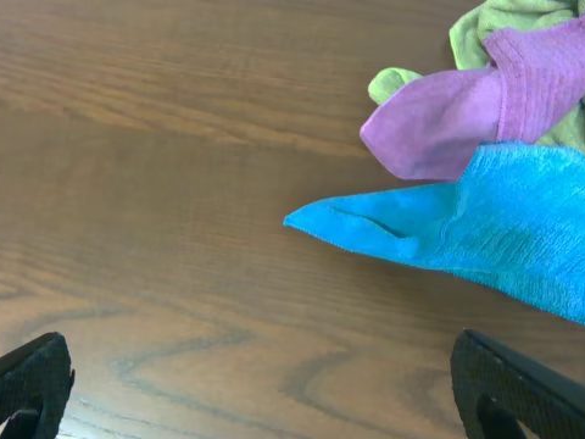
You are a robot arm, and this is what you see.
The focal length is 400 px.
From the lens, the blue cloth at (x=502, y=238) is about 13.9in away.
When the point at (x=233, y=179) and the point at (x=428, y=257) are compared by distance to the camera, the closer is the point at (x=428, y=257).
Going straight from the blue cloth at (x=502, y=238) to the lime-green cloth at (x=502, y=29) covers 7.7in.
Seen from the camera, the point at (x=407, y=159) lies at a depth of 14.6in.
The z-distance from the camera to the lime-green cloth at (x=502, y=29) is 15.1in.
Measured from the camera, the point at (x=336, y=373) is 12.6in away.
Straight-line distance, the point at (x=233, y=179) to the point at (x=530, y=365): 12.6in.
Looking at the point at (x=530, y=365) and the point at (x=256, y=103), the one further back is the point at (x=256, y=103).
